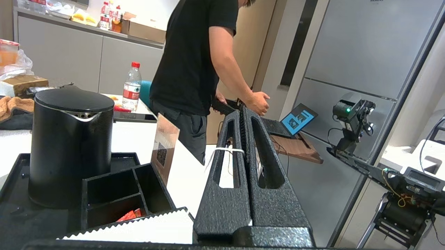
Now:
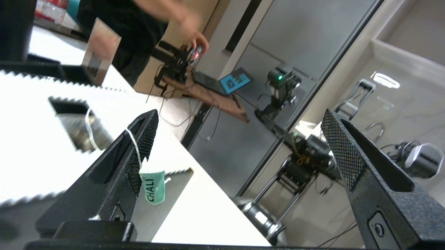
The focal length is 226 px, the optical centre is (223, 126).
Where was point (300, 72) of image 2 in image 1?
[372, 94]
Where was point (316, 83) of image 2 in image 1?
[396, 101]
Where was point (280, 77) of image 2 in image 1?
[348, 109]
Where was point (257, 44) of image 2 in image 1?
[312, 78]
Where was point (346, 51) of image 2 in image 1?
[425, 59]
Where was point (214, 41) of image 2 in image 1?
[267, 81]
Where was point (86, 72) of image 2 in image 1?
[155, 167]
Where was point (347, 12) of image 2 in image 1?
[412, 17]
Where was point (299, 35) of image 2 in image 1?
[358, 56]
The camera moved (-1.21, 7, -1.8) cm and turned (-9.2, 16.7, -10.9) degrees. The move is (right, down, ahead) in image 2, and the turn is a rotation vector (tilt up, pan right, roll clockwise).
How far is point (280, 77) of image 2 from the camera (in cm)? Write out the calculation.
Same point in image 1: (348, 109)
Lens distortion: small
Corrected for the turn = (348, 109) rotated by (9.2, -16.7, 10.9) degrees = (278, 92)
Shift in y = 92 - 77 = 15 px
Pixels from centre = 92 - 126 = -34 px
Depth = (focal length * move down - pixels from centre * move ahead) / shift = (226 * 7 - (-34) * (-1.8)) / 15 = (1582 - 61.2) / 15 = 1520.8 / 15 = 101.4 cm
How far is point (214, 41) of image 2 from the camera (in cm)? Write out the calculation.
Same point in image 1: (267, 81)
Lens distortion: small
Corrected for the turn = (267, 81) rotated by (9.2, -16.7, 10.9) degrees = (213, 46)
Shift in y = 46 - 41 = 5 px, too small to triangulate
Estimated depth ~ 270.6 cm
